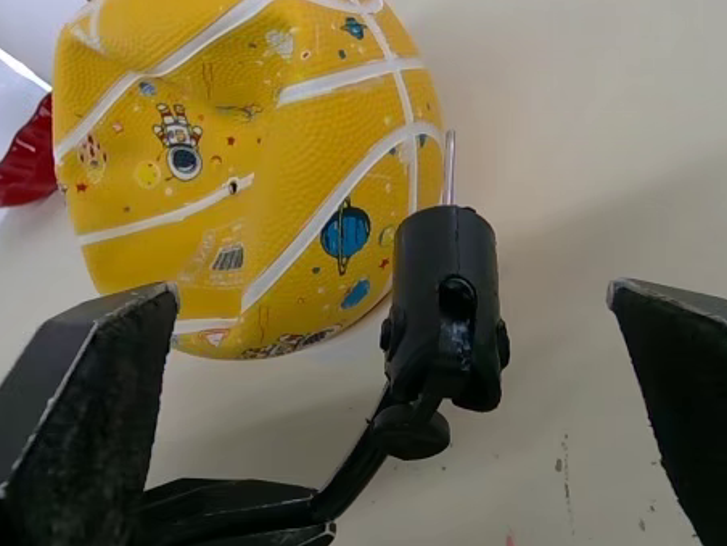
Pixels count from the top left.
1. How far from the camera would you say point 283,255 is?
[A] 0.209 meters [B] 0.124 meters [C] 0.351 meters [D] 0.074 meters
[A]
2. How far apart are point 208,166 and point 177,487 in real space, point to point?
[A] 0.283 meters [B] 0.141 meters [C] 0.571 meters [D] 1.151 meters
[B]
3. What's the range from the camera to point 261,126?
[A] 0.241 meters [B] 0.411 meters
[A]
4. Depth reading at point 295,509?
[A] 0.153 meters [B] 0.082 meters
[A]
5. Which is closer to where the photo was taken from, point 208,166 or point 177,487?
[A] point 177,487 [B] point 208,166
[A]
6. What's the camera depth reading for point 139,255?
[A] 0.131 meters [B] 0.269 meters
[B]
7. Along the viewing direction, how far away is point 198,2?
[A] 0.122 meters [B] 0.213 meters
[B]
